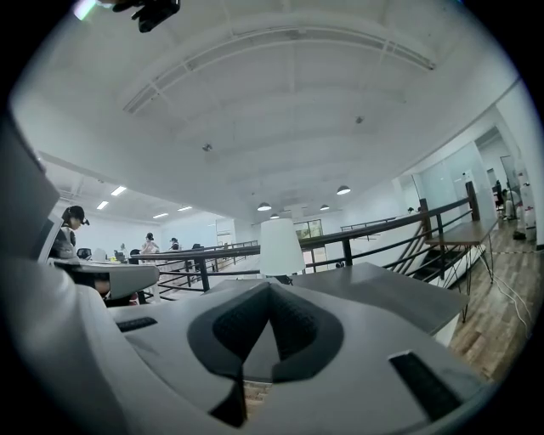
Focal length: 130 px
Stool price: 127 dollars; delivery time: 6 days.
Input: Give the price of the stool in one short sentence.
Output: The stool costs 127 dollars.
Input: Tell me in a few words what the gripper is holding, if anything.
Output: Nothing, it's empty.
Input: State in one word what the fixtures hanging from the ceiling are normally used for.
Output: Lighting
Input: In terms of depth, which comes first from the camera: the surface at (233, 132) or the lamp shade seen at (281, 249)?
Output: lamp shade seen at (281, 249)
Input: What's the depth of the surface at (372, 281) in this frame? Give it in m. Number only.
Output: 0.53
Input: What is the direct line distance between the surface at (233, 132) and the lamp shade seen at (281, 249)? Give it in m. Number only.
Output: 3.03
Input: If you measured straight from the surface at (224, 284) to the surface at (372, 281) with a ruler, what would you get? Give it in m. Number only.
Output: 0.98
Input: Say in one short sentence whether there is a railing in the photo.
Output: Yes, there is a dark railing in the photo.
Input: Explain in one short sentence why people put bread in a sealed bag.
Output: A sealed bag keeps bread from drying out and going stale quickly.
